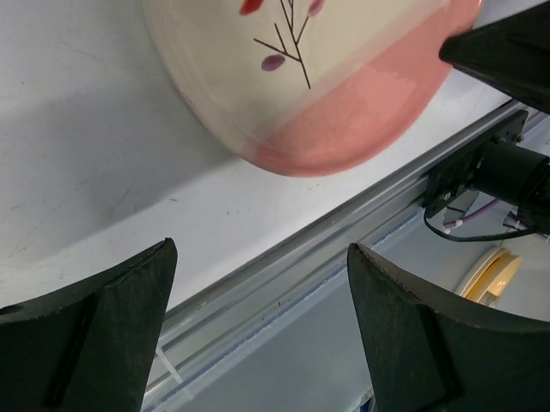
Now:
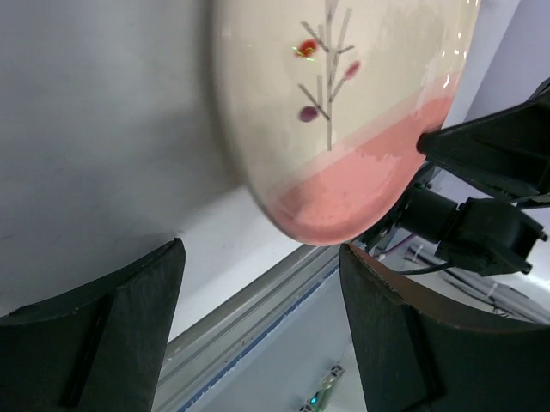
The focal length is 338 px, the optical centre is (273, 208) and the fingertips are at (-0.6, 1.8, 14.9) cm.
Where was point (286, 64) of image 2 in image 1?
[233, 24]
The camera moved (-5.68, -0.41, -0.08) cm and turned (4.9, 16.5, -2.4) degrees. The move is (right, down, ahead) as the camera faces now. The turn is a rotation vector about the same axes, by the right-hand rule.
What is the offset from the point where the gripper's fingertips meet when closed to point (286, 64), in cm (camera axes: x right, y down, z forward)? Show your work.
In image 1: (233, 24)
Lens distortion: small
Without the rotation = (233, 24) rotated by (-4.9, -16.5, 2.4) degrees = (140, 44)
Shift in x = 140 - 286 = -146 px
Pixels from centre = 140 - 273 = -133 px
Depth = (focal length * move right - pixels from centre * move ahead) / shift = (338 * (-5.68) - (-133) * (-0.08)) / (-146) = (-1919.84 - 10.64) / (-146) = -1930.48 / (-146) = 13.2 cm
Right of the camera = (x - centre x) * depth / focal length = (286 - 273) * 13.2 / 338 = 0.5 cm
Down from the camera = (y - centre y) * depth / focal length = (64 - 208) * 13.2 / 338 = -5.6 cm
Offset = (right, down, depth) - fingertips = (0.5, -5.6, 13.2) - (-0.6, 1.8, 14.9) = (1.1, -7.4, -1.7) cm
If I closed now, would that point be between the fingertips? no
